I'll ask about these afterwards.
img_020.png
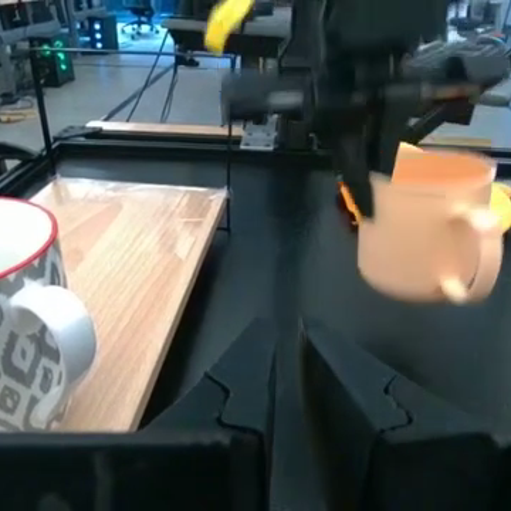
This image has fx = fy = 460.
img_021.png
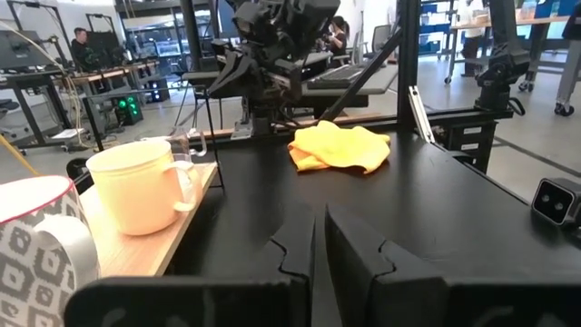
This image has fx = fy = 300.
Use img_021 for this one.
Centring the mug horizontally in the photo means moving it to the right.
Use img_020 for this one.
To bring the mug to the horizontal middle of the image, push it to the left.
